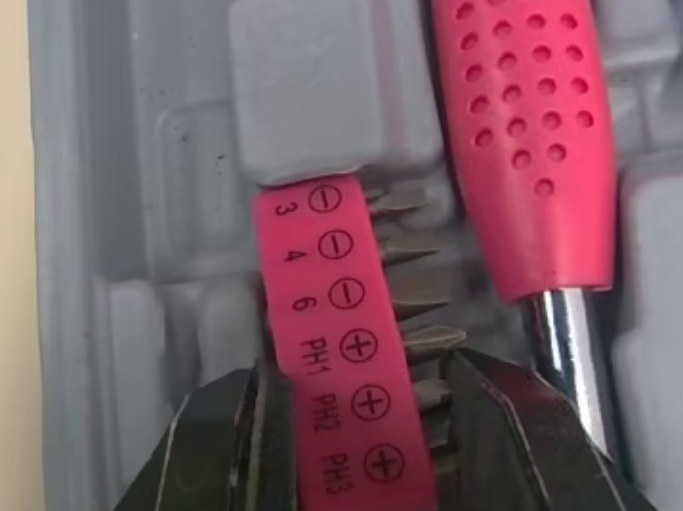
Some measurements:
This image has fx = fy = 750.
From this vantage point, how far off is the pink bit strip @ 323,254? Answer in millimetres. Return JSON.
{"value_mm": 101}

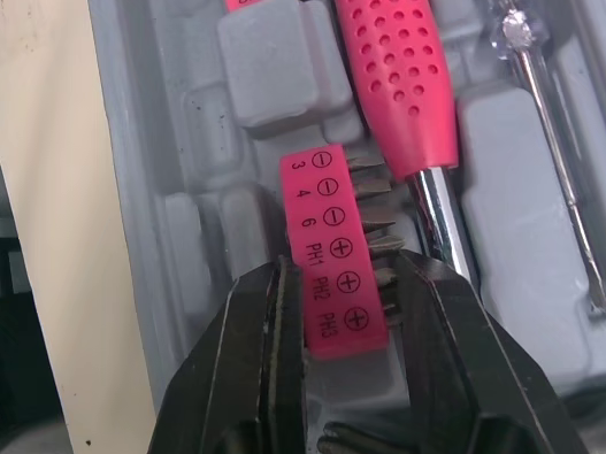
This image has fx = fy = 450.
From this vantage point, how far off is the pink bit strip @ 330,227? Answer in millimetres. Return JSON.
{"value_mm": 96}

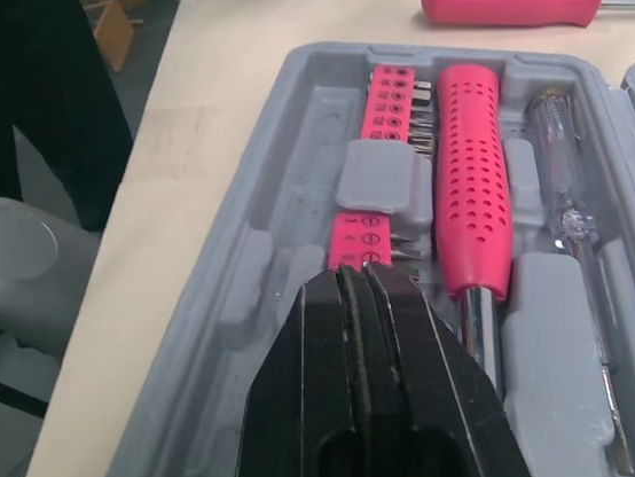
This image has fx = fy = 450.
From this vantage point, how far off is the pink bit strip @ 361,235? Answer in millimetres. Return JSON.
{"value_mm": 127}

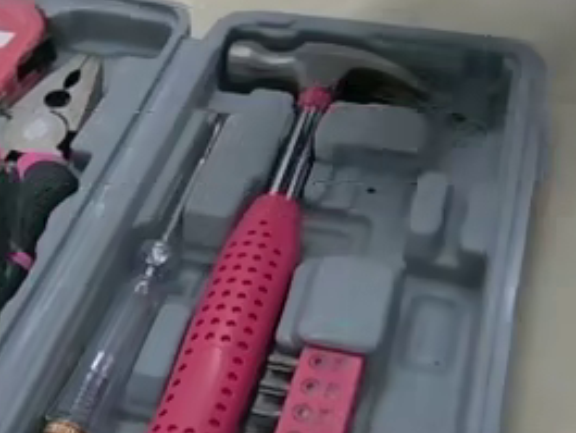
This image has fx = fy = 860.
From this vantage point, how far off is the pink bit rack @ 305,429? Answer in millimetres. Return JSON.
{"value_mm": 201}

